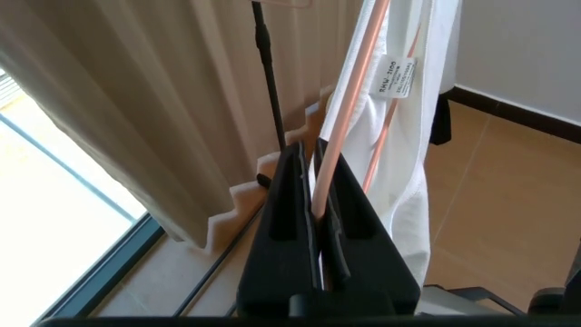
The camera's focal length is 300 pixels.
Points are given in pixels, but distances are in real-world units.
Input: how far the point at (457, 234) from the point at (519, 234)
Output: about 8.9 in
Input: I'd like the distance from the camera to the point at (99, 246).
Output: about 47.1 in
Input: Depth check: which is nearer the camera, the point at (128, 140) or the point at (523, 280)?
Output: the point at (128, 140)
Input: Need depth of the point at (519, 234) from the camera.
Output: about 43.8 in
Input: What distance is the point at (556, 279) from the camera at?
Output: about 40.0 in
